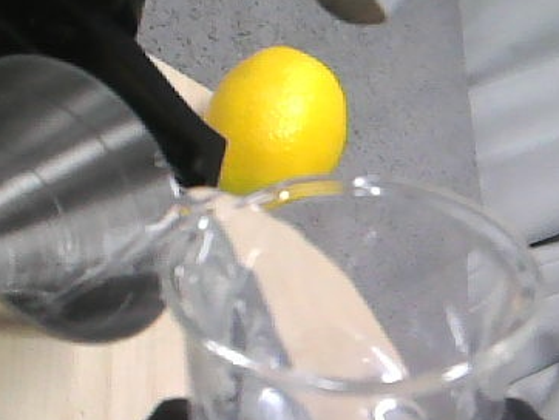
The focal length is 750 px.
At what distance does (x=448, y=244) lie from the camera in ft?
0.382

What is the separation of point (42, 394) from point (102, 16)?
147 mm

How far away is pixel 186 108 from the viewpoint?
0.203m

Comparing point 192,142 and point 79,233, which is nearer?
point 79,233

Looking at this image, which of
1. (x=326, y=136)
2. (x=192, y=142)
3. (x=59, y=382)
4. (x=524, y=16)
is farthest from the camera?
(x=524, y=16)

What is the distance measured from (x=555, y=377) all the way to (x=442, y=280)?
55.1 centimetres

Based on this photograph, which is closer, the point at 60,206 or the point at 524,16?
the point at 60,206

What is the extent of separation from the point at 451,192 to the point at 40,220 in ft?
1.825

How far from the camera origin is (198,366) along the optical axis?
0.100m

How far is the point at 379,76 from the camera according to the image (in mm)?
602

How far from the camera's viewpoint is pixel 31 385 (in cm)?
26.0

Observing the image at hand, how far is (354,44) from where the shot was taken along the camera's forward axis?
22.94 inches

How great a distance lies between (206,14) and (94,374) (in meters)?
0.233

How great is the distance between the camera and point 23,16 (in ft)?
0.523

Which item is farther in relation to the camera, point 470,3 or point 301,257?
point 470,3

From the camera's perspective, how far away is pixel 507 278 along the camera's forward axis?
11.1 centimetres

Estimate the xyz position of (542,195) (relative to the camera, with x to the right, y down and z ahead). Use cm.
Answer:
(23.9, -1.4, 67.2)

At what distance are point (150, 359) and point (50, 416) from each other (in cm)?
5.1

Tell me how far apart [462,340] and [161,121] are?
0.110 meters

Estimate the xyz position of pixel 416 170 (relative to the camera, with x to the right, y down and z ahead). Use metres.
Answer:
(0.111, -0.032, 0.607)

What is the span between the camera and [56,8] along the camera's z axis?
0.529ft

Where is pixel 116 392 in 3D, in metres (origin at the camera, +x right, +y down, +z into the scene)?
(-0.060, 0.068, 0.286)

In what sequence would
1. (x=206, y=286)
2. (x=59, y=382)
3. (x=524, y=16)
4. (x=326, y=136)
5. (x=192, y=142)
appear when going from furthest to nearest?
(x=524, y=16) > (x=326, y=136) > (x=59, y=382) > (x=192, y=142) > (x=206, y=286)
